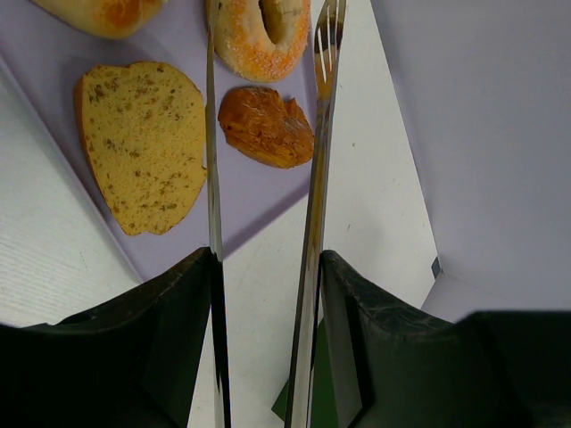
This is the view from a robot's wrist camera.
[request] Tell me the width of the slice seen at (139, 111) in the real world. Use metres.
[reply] 0.075 metres
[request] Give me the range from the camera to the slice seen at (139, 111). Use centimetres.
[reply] 20.4 centimetres
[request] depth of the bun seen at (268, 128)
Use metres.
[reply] 0.281 metres
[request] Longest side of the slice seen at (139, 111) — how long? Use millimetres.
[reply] 106 millimetres
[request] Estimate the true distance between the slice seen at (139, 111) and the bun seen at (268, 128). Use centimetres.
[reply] 10.7 centimetres
